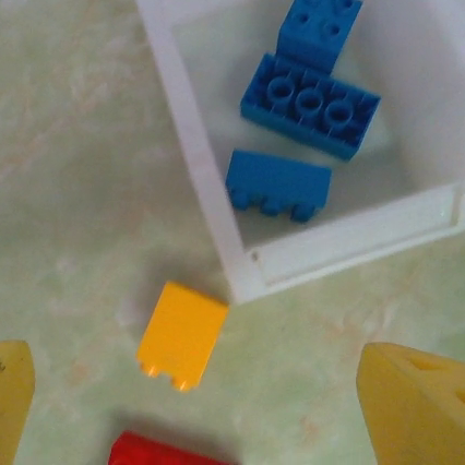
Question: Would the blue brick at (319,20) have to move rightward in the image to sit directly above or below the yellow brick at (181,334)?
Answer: no

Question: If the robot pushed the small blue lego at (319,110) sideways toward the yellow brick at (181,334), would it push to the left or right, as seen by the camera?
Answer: left

